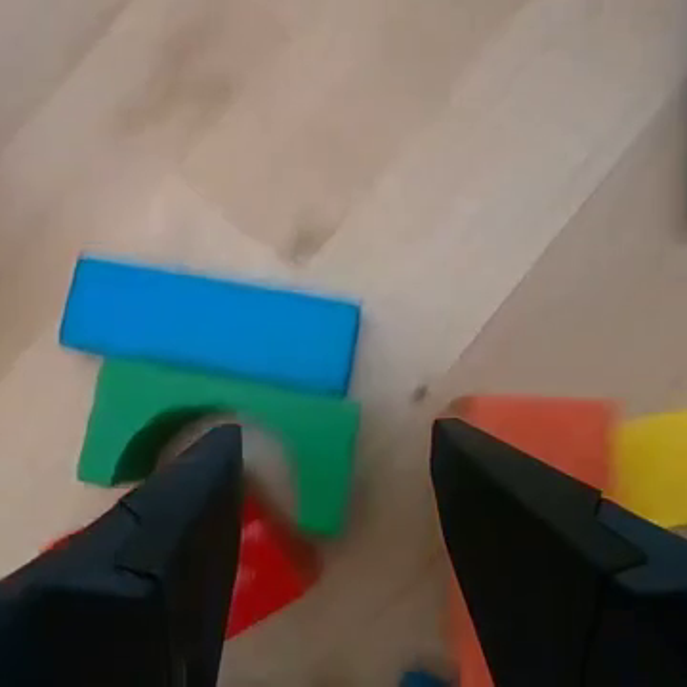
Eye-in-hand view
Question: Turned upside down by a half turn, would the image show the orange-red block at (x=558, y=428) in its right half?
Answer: No.

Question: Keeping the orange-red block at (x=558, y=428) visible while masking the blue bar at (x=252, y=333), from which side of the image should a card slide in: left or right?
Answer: Left.

